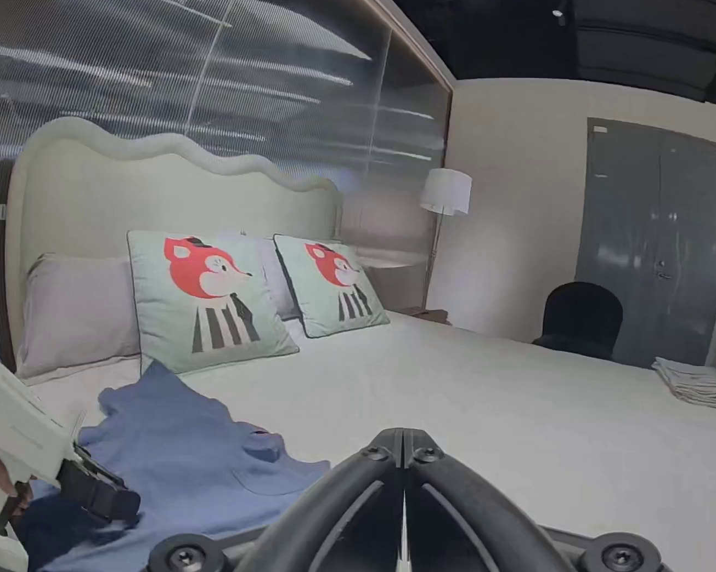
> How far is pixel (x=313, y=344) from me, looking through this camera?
0.92 metres
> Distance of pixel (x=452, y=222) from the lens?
2.79 metres
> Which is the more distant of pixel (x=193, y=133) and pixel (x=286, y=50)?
Pixel (x=286, y=50)
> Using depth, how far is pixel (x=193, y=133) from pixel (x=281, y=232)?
0.59 metres
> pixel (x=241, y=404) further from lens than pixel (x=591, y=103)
Nope
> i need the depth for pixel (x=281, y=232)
1.40 metres
